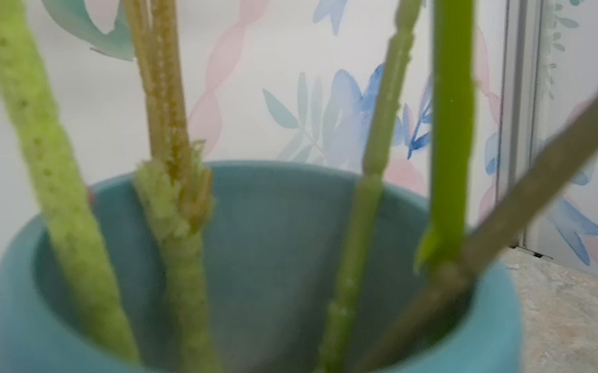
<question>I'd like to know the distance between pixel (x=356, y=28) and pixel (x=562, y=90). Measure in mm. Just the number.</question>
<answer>314</answer>
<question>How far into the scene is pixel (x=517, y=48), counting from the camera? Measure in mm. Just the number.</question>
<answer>574</answer>
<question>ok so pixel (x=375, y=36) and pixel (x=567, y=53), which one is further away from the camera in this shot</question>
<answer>pixel (x=567, y=53)</answer>
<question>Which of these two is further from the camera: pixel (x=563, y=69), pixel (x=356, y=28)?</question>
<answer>pixel (x=563, y=69)</answer>
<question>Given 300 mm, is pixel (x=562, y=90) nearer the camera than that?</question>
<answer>No</answer>
